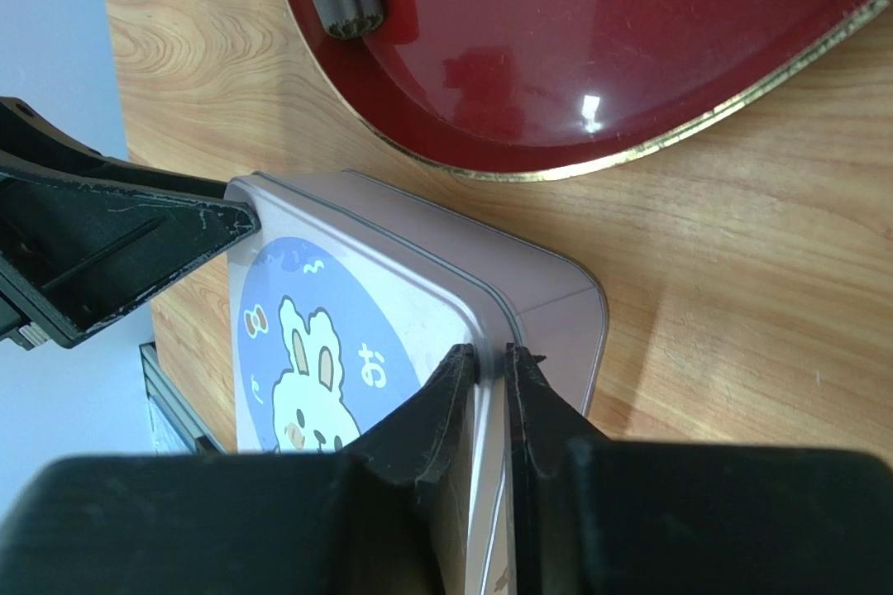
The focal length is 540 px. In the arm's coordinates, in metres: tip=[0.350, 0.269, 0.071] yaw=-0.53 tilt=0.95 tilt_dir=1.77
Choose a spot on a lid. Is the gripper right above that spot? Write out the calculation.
Lid: at (338, 303)
Going straight down, the gripper lands at: (553, 331)
Gap right in the picture ≈ -0.076 m
Gap up in the picture ≈ 0.003 m
Picture right, in the arm's axes = (cos(yaw), sin(yaw)) = (cos(-0.53), sin(-0.53)) = (0.863, -0.506)
Picture up, in the arm's axes = (-sin(yaw), cos(yaw)) = (0.506, 0.863)
Move = gap right × picture right + gap up × picture up = -0.076 × (0.863, -0.506) + 0.003 × (0.506, 0.863) = (-0.064, 0.041) m
Goal = tip + move = (0.350, 0.269) + (-0.064, 0.041) = (0.286, 0.310) m
Length of the move = √((-0.064)² + 0.041²) = 0.076 m
Lined up (within 0.02 m)? 0.076 ≥ 0.02, so no
